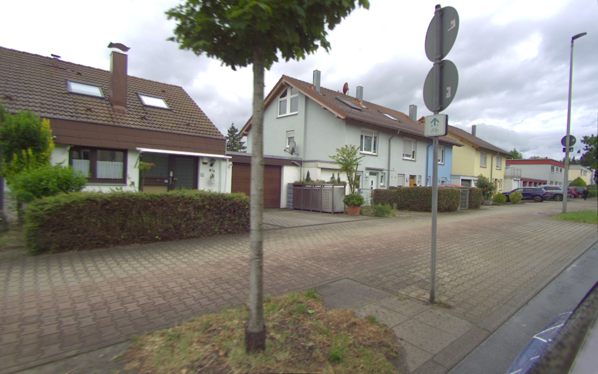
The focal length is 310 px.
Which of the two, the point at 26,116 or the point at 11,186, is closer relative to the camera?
the point at 11,186

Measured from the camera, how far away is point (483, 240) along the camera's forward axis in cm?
770

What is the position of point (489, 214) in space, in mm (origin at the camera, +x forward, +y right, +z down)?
(13399, 8407, 1298)

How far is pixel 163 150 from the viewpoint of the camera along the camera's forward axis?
11194 mm

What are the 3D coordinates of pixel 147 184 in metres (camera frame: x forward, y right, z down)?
(11.89, -5.68, 0.05)

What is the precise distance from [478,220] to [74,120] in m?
14.3

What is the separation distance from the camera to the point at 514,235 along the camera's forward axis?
8.74 metres

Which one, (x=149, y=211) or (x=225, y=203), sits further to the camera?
(x=225, y=203)

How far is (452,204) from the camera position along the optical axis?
1480 cm

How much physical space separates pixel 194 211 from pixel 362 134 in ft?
49.6

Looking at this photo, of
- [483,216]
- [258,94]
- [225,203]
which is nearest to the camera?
[258,94]

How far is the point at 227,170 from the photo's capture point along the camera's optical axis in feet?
44.4

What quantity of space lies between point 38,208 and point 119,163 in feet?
21.2

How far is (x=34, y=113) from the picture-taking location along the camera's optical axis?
9.43m

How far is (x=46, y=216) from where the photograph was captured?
5.19 meters

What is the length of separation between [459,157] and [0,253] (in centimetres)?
3631

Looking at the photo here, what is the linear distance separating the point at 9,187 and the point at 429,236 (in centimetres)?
894

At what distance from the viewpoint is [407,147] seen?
76.9 feet

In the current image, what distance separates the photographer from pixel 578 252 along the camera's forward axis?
680cm

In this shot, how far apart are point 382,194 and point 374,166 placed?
431cm

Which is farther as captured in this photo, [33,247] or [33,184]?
[33,184]

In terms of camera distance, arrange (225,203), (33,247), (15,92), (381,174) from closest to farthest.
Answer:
(33,247), (225,203), (15,92), (381,174)

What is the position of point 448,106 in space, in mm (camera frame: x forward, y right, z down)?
(3622, 1798, -867)
